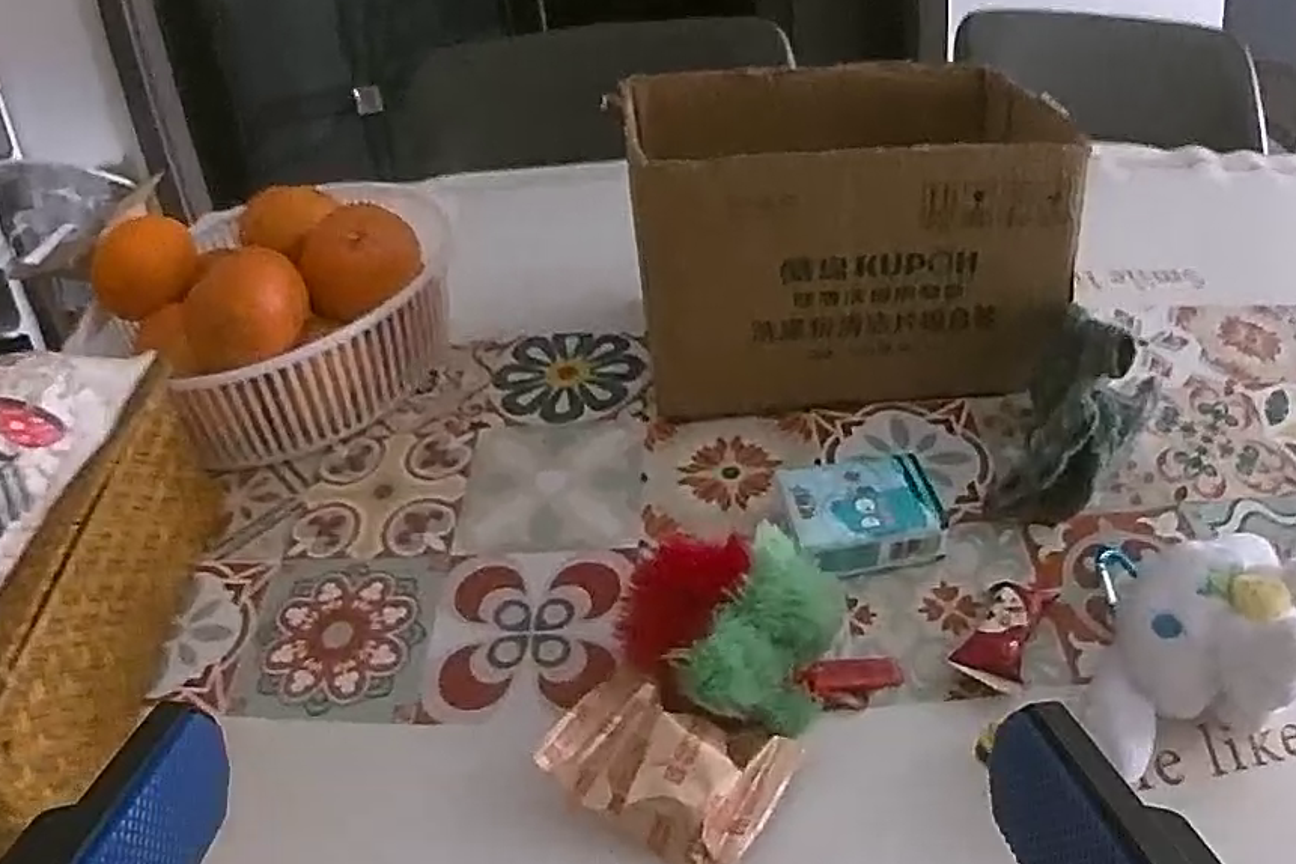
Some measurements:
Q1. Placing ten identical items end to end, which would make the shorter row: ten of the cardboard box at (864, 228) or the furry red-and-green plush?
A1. the furry red-and-green plush

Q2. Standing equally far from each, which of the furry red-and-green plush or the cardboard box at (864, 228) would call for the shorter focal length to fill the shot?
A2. the cardboard box

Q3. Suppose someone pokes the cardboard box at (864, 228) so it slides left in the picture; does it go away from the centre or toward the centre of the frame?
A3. toward the centre

